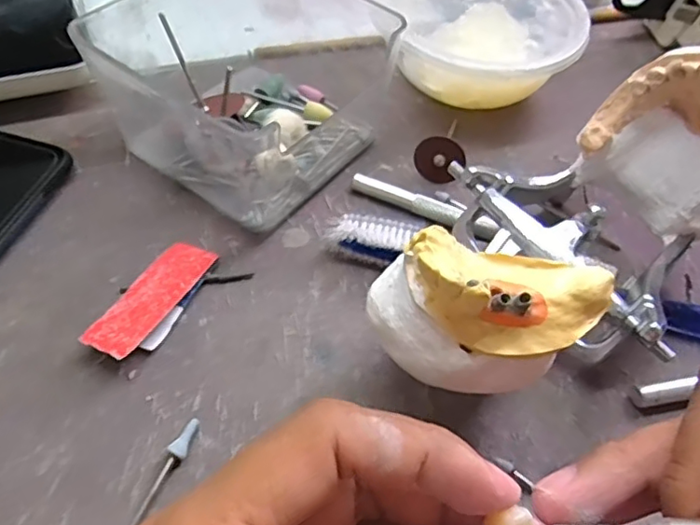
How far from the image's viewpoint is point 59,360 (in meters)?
0.210

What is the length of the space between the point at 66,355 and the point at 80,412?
0.022 meters

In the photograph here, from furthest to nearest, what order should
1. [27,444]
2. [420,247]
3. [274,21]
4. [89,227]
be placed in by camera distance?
[274,21] → [89,227] → [27,444] → [420,247]

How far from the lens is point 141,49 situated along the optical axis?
253 millimetres

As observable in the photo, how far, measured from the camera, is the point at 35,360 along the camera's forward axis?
210 millimetres

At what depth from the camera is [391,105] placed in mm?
299

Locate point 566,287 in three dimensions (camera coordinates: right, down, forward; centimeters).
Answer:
(5.9, 0.7, 16.1)

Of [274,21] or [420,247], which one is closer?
[420,247]

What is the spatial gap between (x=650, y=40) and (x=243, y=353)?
30.6 centimetres

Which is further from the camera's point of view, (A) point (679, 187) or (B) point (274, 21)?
(B) point (274, 21)

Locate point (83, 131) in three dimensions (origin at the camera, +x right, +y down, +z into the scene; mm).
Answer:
(-123, -60, 276)

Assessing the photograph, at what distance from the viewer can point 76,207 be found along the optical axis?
9.84 inches

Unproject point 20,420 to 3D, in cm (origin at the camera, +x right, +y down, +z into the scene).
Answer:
(-10.6, 5.1, 19.8)

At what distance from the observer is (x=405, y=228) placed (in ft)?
0.777

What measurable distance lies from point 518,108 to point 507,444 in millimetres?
176

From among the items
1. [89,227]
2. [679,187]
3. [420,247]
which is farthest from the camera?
[89,227]

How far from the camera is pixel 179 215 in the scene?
0.823 ft

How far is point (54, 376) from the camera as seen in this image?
8.13 inches

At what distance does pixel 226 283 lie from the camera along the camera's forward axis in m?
0.232

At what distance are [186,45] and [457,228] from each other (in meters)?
0.149

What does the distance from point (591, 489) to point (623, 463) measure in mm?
10

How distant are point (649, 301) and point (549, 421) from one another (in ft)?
0.174

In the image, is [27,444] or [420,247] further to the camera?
[27,444]
